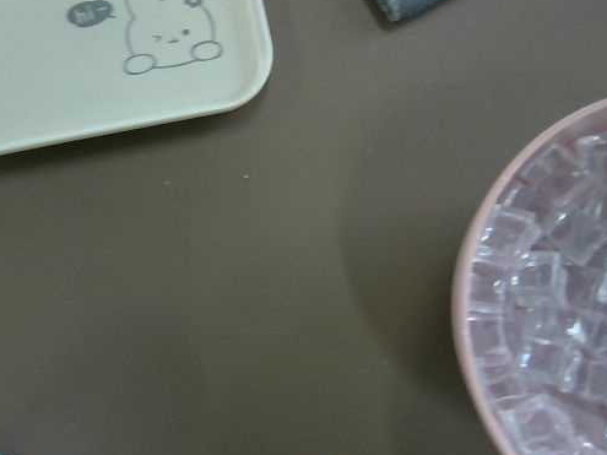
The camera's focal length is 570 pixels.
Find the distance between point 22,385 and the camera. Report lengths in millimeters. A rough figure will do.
322 millimetres

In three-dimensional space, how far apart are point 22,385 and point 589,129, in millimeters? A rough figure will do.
328 millimetres

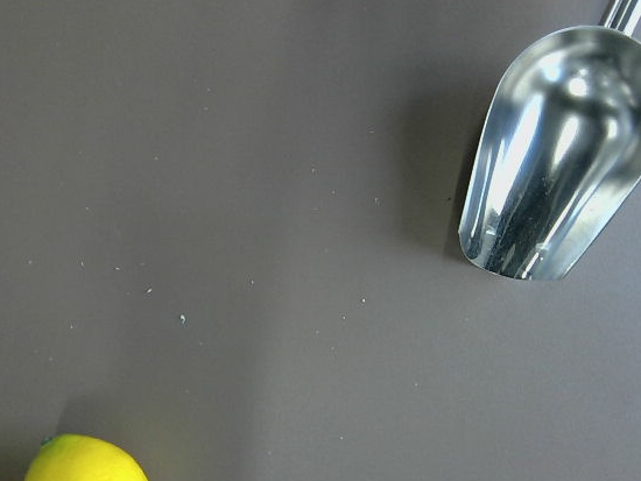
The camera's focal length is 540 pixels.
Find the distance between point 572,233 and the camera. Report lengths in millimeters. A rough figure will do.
313 millimetres

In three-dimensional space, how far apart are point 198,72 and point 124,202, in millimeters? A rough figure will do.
93 millimetres

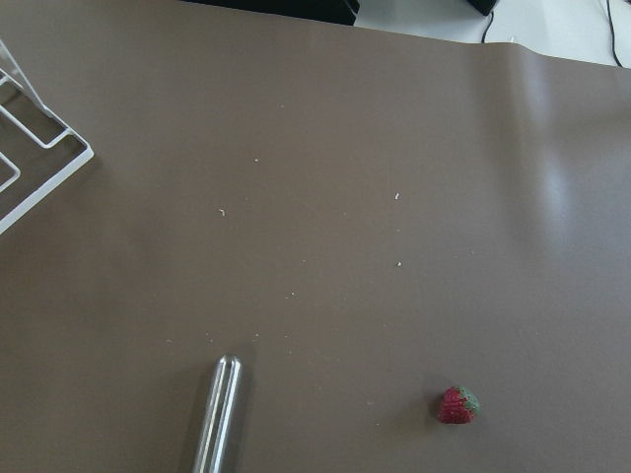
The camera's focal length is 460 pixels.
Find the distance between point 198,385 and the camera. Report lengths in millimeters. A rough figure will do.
385 millimetres

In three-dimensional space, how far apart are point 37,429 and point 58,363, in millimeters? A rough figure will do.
50 millimetres

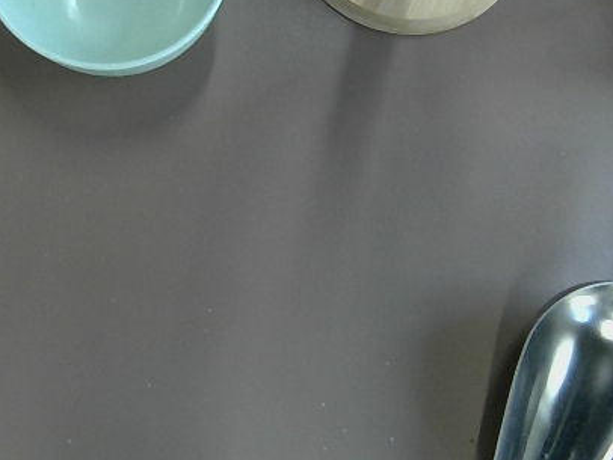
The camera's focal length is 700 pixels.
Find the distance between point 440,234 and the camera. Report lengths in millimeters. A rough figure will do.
415 millimetres

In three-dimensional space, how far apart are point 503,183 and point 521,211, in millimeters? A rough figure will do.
20 millimetres

